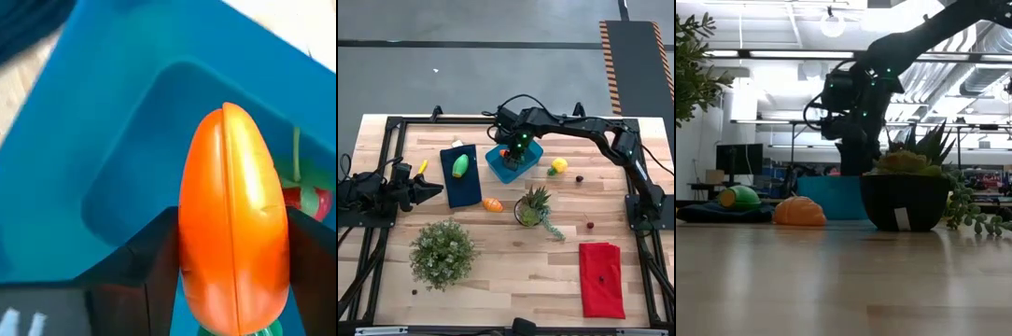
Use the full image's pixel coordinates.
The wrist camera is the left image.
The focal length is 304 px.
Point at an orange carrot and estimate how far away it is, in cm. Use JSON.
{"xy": [233, 219], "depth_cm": 8.0}
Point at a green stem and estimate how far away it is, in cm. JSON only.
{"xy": [308, 198], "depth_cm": 13.6}
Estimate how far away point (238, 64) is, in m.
0.126
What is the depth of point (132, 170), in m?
0.162
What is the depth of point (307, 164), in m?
0.149
